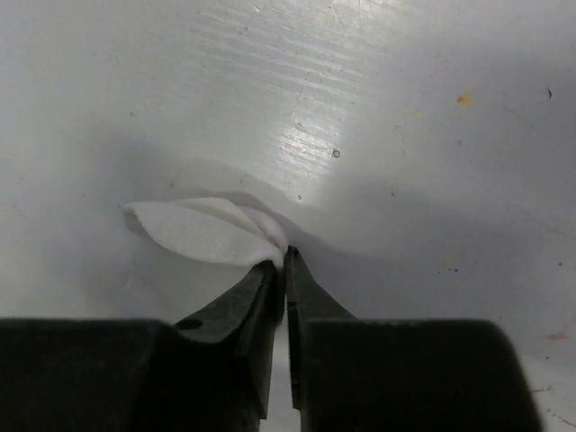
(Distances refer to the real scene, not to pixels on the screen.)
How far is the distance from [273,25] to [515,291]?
124 millimetres

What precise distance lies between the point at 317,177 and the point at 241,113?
0.04 meters

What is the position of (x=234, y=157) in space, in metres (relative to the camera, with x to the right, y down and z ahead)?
(-0.024, -0.022, 0.140)

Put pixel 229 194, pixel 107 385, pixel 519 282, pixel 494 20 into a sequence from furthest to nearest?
pixel 229 194 > pixel 519 282 > pixel 494 20 > pixel 107 385

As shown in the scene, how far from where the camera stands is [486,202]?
11.6 cm

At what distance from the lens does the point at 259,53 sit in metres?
0.12

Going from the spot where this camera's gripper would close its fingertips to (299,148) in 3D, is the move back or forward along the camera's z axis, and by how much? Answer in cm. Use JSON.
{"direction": "back", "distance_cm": 2.0}

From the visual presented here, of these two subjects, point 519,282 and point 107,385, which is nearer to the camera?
point 107,385

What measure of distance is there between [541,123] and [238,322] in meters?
0.10

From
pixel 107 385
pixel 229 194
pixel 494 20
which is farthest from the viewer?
pixel 229 194

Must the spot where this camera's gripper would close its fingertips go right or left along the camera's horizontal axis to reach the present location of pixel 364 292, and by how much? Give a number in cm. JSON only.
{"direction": "right", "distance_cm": 3.4}

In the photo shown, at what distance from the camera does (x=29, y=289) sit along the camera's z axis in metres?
0.23

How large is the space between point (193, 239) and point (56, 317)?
15.2 centimetres

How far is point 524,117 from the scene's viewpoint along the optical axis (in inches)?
4.07

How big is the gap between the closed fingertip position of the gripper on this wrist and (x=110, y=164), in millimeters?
91

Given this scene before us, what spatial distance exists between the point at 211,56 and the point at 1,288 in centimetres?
22.8

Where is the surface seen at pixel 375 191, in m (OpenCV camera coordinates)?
(0.029, -0.008, 0.126)

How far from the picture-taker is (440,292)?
134 mm

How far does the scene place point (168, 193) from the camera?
157 mm

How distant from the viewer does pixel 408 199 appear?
0.12 m

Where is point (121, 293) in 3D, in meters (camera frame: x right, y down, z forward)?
(-0.096, 0.044, 0.196)

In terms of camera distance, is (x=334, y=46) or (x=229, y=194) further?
(x=229, y=194)

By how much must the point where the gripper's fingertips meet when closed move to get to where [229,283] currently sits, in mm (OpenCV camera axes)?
(-25, 13, 15)

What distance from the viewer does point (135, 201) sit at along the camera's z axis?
165 millimetres

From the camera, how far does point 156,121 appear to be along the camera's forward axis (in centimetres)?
14.5

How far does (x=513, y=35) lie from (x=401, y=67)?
0.03m
